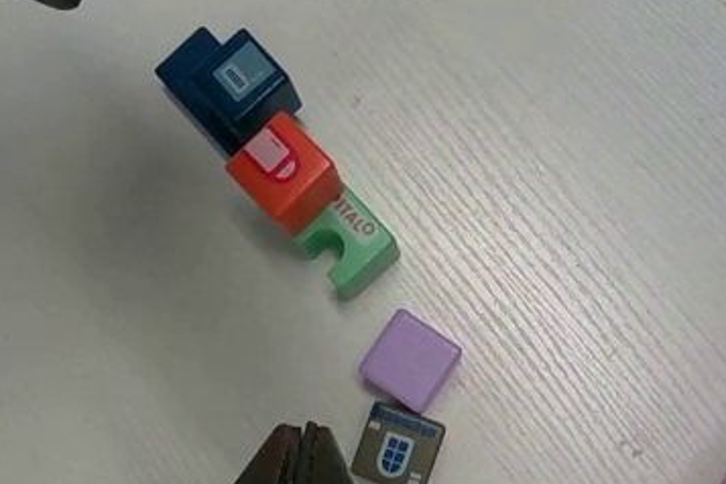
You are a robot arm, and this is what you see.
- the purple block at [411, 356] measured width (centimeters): 2.9
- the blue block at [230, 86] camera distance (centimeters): 30.7
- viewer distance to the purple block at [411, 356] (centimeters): 30.4
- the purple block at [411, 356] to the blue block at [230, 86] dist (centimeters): 12.6
